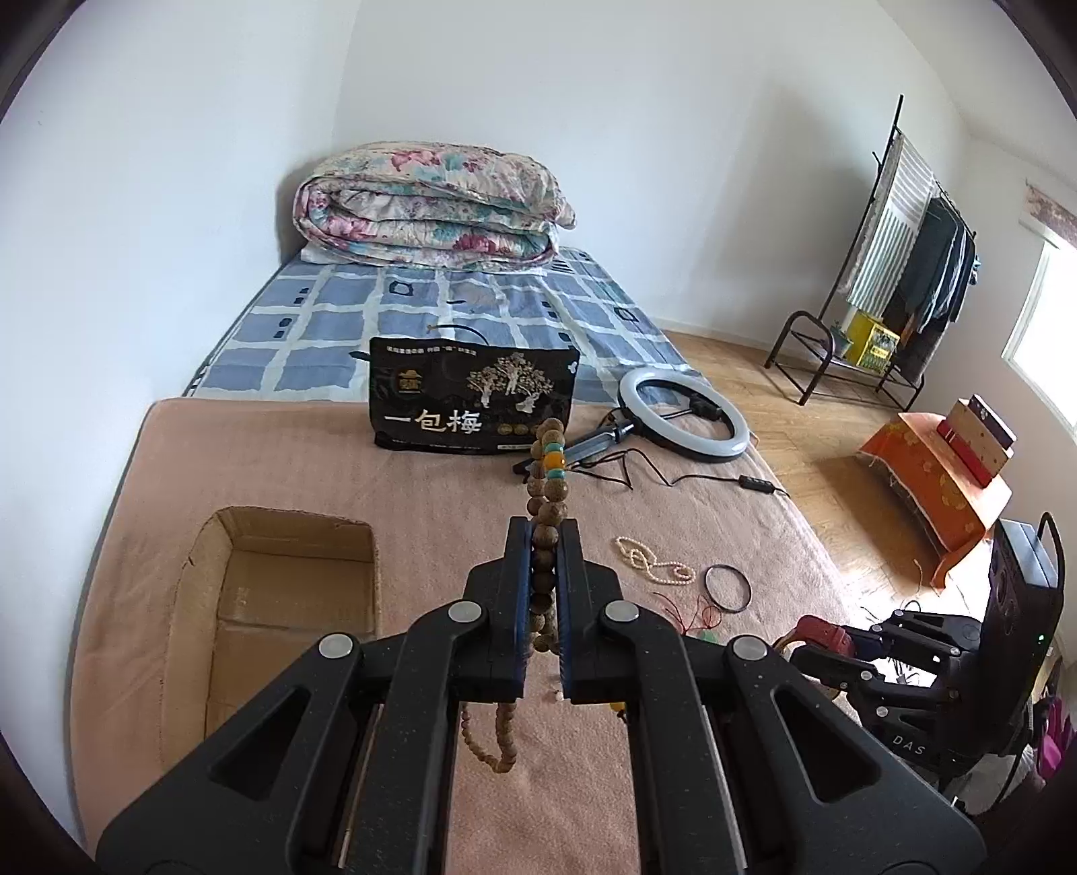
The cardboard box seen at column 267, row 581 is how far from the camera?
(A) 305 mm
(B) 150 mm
A

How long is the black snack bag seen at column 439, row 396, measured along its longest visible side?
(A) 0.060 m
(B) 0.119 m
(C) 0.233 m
C

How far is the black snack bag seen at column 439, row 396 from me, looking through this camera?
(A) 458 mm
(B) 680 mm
A

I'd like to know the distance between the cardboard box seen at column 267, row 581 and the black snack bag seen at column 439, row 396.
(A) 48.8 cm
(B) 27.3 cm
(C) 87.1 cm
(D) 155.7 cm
B

